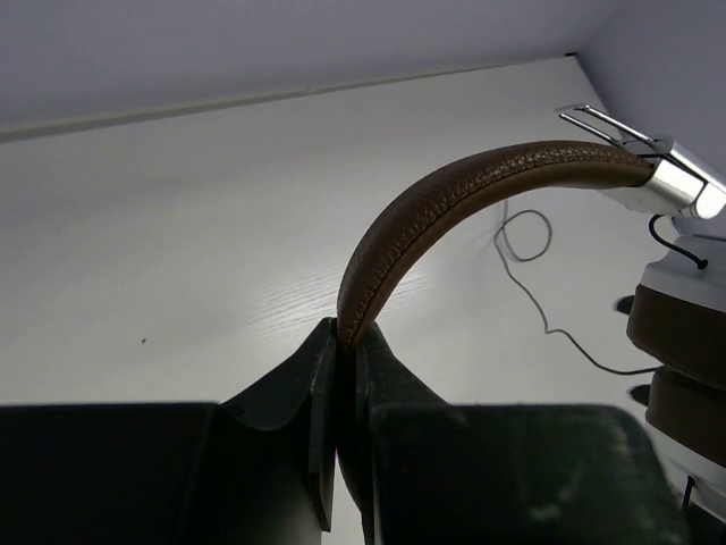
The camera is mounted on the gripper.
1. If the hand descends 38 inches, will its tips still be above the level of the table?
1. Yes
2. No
2.
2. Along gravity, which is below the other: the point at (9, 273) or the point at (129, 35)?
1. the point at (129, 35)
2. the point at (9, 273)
2.
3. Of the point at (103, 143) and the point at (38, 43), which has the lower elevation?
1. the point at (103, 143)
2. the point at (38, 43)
1.
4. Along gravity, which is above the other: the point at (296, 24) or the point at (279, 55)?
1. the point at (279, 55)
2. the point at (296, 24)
2.
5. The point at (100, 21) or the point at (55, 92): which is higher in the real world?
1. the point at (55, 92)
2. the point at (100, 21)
2.
